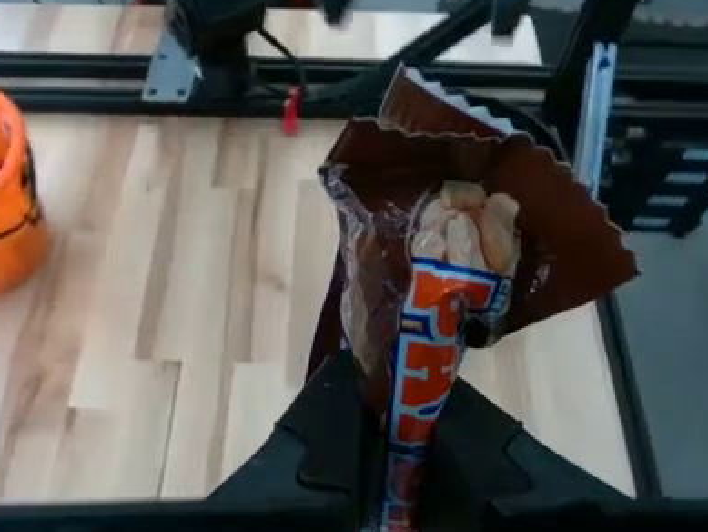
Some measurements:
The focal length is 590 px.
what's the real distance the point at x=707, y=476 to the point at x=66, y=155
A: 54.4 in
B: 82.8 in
A: 54.4 in
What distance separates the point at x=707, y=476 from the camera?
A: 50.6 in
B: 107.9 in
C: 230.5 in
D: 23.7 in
A: 50.6 in
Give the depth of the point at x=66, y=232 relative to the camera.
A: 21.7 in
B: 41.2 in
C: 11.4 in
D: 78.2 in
A: 21.7 in
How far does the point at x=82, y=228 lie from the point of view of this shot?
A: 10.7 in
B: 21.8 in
B: 21.8 in
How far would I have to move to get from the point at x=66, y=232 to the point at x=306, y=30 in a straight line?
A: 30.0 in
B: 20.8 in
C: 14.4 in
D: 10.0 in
C: 14.4 in
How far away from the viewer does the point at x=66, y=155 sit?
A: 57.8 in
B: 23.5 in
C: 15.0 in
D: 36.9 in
B: 23.5 in
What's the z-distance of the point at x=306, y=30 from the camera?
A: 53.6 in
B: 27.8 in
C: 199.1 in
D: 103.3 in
B: 27.8 in
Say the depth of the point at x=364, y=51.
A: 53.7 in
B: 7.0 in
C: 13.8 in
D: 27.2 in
D: 27.2 in
